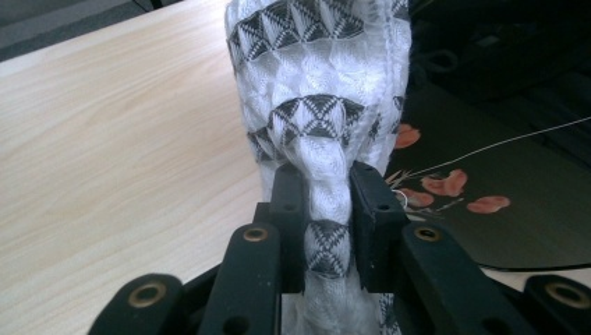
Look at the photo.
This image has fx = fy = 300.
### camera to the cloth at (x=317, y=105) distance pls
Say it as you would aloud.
ninety millimetres

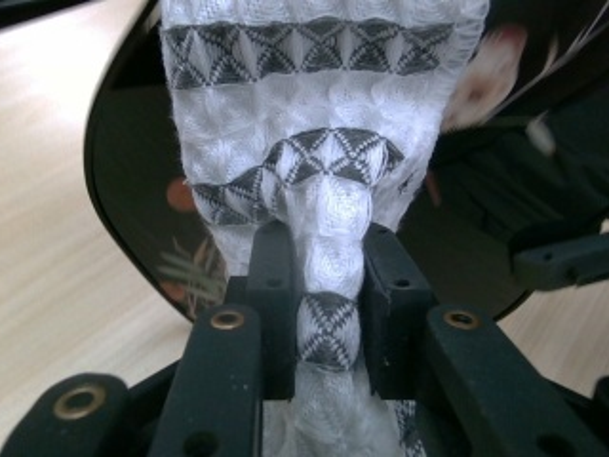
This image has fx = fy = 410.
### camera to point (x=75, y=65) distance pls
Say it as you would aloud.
three hundred thirty-nine millimetres

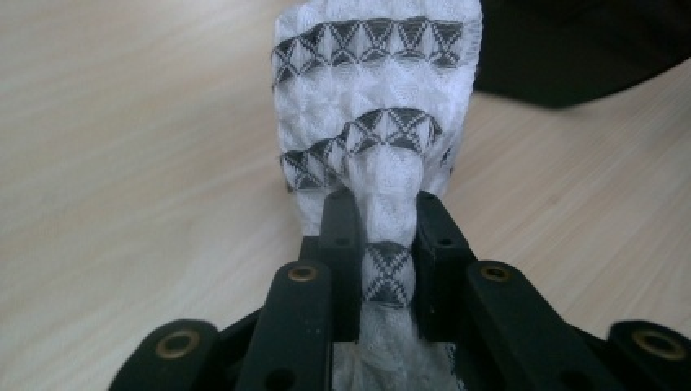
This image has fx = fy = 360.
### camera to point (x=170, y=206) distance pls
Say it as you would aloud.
one hundred seventy-six millimetres

